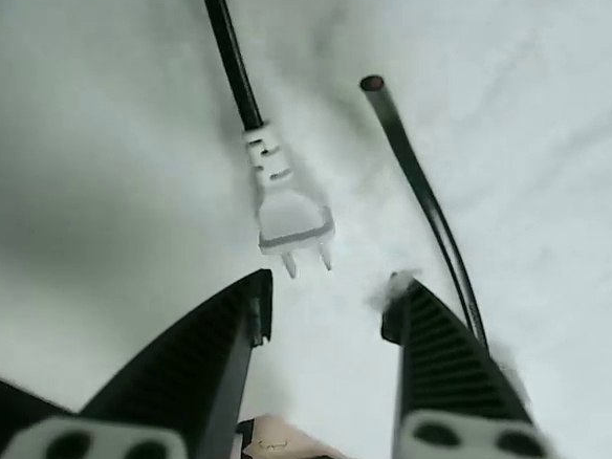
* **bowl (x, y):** bowl not found
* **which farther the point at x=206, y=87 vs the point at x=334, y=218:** the point at x=334, y=218
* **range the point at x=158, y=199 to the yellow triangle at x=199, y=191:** not in frame
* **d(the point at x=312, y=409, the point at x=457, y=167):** 11.9 cm
